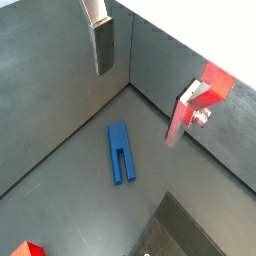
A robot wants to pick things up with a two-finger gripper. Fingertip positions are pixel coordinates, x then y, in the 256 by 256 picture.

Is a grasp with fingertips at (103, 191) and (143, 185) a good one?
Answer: No

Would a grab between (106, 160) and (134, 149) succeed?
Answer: Yes

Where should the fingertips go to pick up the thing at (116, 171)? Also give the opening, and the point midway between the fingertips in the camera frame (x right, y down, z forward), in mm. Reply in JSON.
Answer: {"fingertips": [[105, 156], [134, 149]], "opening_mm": 60, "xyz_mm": [-9, 36, 320]}

